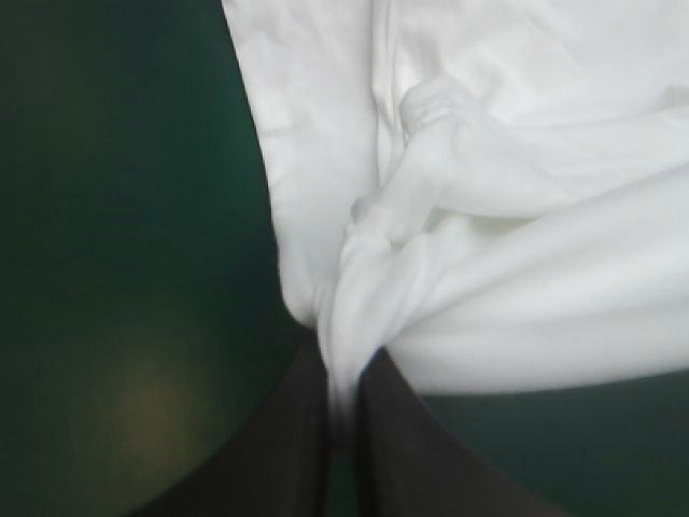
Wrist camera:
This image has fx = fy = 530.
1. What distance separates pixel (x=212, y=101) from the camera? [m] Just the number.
0.261
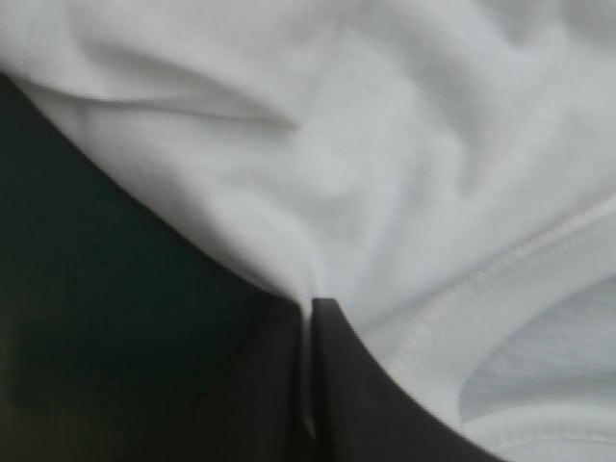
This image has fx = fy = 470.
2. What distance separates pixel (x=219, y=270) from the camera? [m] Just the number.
0.119
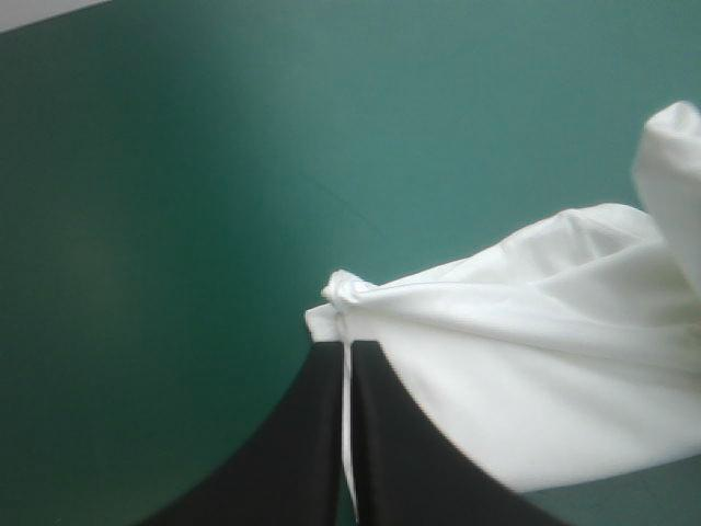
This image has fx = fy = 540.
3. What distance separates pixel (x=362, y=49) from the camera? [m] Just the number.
0.475
